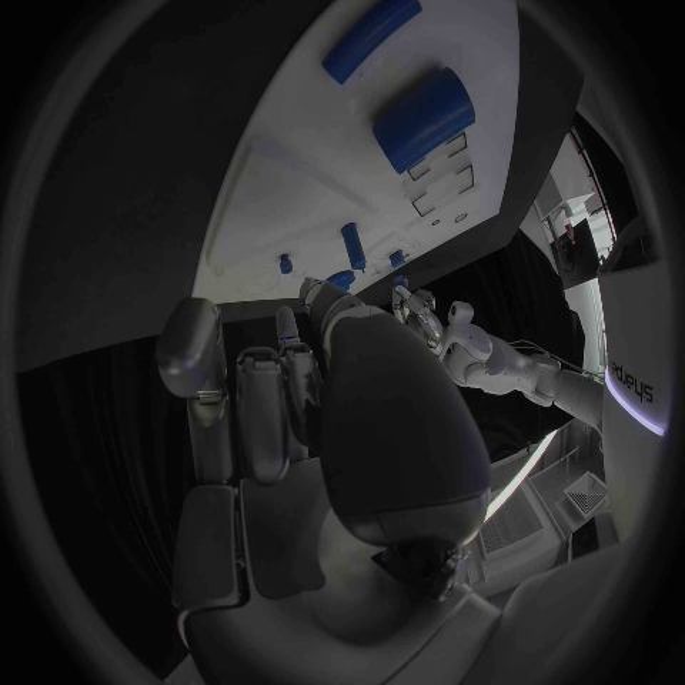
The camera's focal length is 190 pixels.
**What's the distance from my viewpoint to the spot at (423,149) (inches)? Format: JSON**
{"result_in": 3.3}

**Distance of the spot at (333,256) from the lens (inches)? Format: JSON**
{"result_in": 9.3}

**the depth at the spot at (438,237) (inches)? Format: JSON**
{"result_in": 11.7}

**How far away from the viewer does the spot at (410,174) sit (inches)? Format: JSON**
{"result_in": 5.1}

**Tell me the distance from the camera to the spot at (203,249). Measure in inches. Format: JSON**
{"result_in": 5.7}

